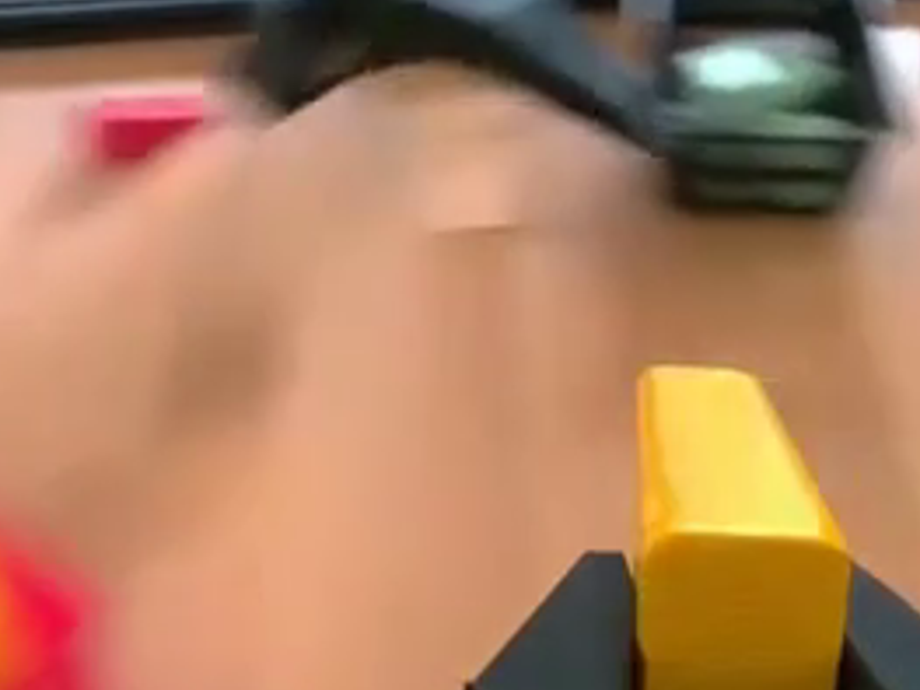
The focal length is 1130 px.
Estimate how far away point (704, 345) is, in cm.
46.9
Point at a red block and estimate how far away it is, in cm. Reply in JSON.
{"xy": [131, 120], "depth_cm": 55.1}
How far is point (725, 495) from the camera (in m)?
0.089
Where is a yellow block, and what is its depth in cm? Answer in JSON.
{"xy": [746, 565], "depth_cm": 8.0}
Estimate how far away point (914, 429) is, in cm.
43.9
